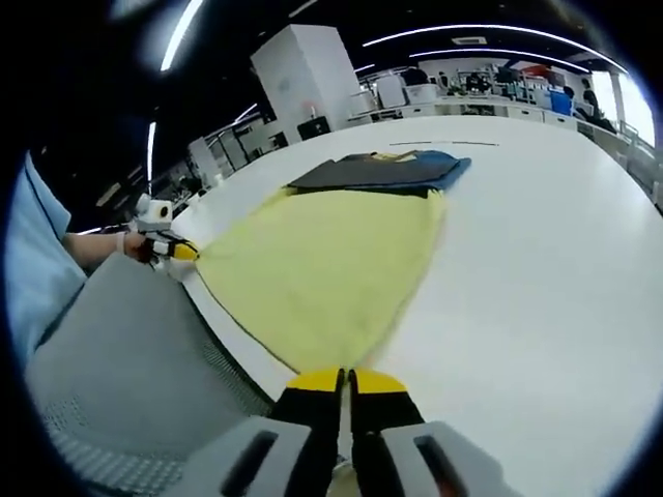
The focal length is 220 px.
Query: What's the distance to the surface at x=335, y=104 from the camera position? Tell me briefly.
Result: About 230.3 centimeters from the camera.
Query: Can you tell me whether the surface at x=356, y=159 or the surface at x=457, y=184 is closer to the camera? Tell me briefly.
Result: The surface at x=457, y=184.
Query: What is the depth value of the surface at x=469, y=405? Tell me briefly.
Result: 8.4 centimeters from the camera.
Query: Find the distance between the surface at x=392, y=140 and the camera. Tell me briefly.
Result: Roughly 55.2 centimeters.
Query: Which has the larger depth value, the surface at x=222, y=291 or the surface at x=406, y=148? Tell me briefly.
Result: The surface at x=406, y=148 is more distant.
